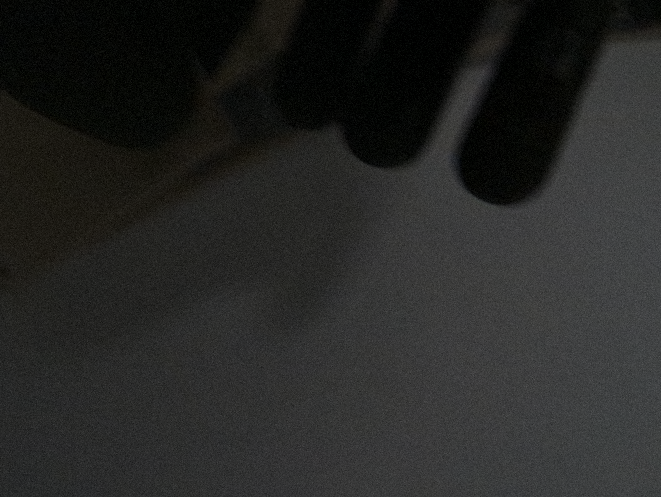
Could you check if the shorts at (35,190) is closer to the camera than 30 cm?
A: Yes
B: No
A
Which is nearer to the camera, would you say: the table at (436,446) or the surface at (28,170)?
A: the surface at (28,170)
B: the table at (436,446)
A
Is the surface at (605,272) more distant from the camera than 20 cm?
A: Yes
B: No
A
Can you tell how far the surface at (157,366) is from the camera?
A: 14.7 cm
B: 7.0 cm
A
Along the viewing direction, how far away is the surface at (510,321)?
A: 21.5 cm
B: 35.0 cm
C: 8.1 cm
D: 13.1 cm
A
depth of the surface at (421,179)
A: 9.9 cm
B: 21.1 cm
B
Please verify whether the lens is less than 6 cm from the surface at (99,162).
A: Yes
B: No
B
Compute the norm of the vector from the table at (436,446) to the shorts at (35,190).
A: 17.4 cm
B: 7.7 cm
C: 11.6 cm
C
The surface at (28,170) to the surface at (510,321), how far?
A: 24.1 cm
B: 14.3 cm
B
